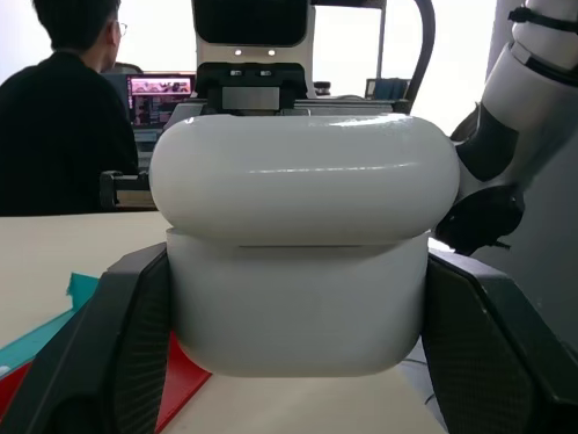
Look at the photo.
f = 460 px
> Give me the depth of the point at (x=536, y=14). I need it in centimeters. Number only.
28.3
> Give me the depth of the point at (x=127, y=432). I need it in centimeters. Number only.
6.3
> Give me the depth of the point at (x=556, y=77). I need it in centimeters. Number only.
28.5
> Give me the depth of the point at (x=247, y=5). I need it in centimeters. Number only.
16.1
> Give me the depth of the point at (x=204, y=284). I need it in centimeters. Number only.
8.4
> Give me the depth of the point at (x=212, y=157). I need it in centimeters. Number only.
7.3
